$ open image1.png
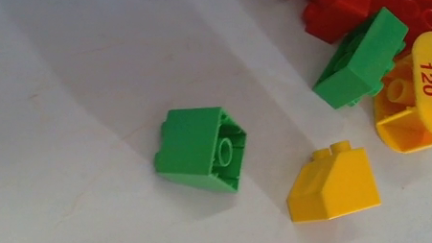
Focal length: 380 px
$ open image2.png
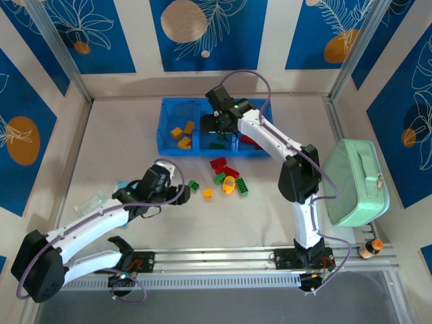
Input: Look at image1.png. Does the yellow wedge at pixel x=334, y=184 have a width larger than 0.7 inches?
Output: Yep
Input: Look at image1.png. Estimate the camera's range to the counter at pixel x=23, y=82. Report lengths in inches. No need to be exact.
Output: 7
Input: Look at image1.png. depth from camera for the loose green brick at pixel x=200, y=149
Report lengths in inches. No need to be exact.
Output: 6
